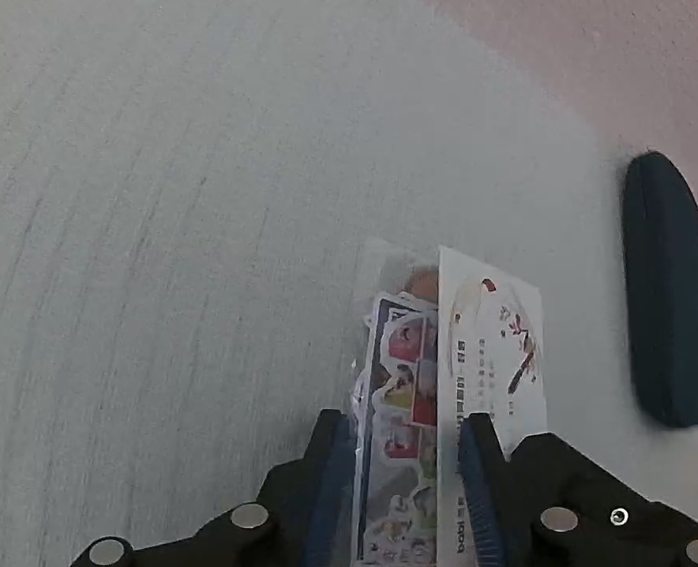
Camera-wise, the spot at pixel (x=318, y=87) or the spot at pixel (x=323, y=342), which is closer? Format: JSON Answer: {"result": "spot at pixel (x=323, y=342)"}
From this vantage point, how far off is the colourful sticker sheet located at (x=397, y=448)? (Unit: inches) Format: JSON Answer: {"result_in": 4.9}
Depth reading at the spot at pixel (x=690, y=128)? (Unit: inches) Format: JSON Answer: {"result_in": 10.3}
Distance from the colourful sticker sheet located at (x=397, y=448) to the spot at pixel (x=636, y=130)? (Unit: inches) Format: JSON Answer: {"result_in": 10.1}
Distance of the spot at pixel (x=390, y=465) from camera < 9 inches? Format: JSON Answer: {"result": true}
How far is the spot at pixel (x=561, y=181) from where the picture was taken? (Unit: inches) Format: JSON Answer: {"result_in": 8.1}
